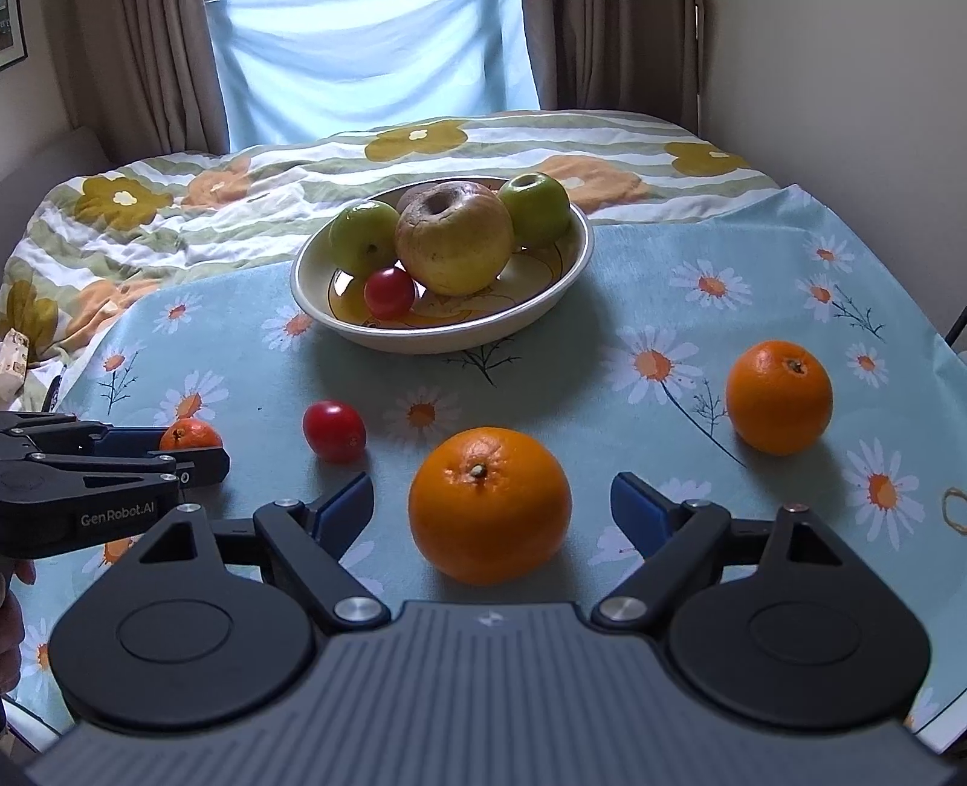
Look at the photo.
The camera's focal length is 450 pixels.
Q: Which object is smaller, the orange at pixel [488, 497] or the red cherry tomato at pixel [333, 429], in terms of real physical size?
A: the red cherry tomato
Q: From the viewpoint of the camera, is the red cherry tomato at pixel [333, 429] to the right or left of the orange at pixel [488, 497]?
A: left
